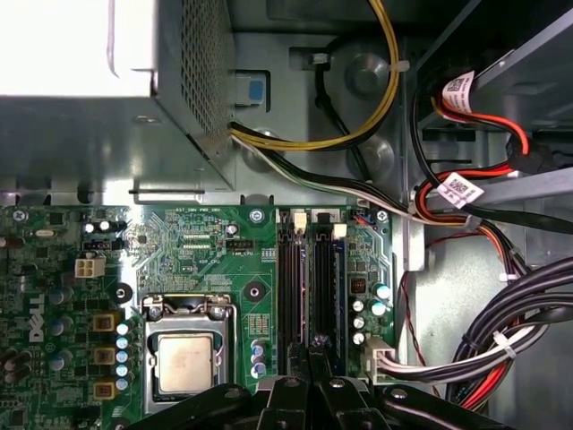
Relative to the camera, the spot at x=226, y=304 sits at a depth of 0.199 m.
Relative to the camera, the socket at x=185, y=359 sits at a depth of 0.194 m.
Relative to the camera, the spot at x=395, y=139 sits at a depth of 0.221 m.
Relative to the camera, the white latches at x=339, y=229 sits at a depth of 0.189 m.
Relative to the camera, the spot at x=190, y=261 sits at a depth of 0.202 m.
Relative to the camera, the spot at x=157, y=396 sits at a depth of 0.193 m.
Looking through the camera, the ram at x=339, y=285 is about 0.193 m away.
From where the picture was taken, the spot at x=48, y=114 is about 0.072 m away.
